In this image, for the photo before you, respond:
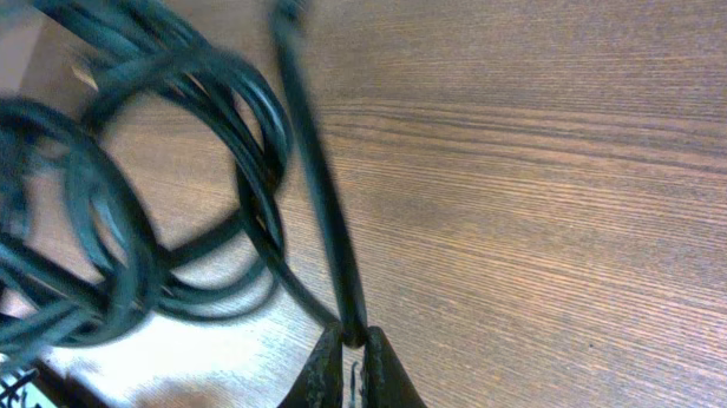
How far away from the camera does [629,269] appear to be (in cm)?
21.4

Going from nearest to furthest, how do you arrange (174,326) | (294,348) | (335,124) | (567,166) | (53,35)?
(567,166) → (294,348) → (335,124) → (174,326) → (53,35)

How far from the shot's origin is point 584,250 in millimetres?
226

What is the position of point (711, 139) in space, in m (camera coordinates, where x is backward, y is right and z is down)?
(-0.211, 0.191, -0.035)

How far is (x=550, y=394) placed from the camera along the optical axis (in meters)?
0.22

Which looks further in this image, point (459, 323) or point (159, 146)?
point (159, 146)

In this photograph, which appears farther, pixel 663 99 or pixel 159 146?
pixel 159 146

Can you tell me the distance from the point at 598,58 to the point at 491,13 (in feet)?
0.28

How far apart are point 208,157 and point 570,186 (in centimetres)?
34.5

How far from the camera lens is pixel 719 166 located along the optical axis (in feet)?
0.68

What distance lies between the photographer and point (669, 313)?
0.20 metres

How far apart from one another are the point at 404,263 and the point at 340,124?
13.6cm

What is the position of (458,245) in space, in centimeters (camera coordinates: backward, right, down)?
(-26.2, 6.5, 2.9)

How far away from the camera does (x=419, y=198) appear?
0.28 m

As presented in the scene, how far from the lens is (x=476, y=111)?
0.28 m

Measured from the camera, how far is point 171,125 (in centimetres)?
45.8

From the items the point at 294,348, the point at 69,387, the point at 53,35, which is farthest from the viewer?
the point at 53,35

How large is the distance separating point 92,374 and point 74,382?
0.04 m

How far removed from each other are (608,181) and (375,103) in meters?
0.18

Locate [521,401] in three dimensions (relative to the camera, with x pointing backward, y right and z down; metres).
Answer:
(-0.224, 0.092, 0.116)

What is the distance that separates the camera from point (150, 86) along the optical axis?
0.410ft

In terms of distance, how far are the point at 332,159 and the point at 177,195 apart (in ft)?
0.67

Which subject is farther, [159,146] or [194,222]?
[159,146]
